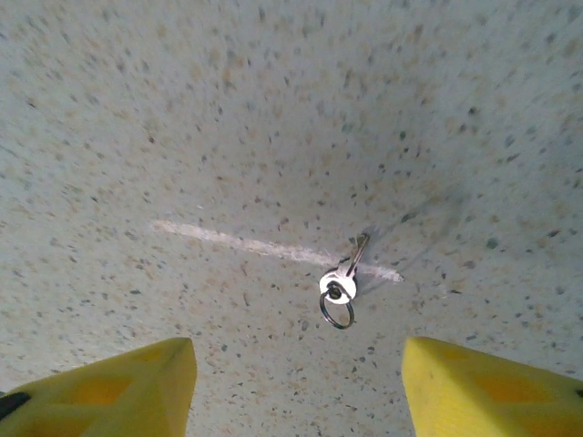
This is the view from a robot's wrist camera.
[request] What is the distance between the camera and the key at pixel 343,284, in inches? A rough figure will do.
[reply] 5 inches
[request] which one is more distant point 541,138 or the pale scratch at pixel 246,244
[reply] The pale scratch at pixel 246,244
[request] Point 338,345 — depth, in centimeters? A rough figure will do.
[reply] 15 centimeters
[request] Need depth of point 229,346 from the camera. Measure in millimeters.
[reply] 161 millimeters
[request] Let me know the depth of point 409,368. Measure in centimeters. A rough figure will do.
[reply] 9 centimeters
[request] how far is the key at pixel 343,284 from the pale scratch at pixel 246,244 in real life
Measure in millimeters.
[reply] 41 millimeters
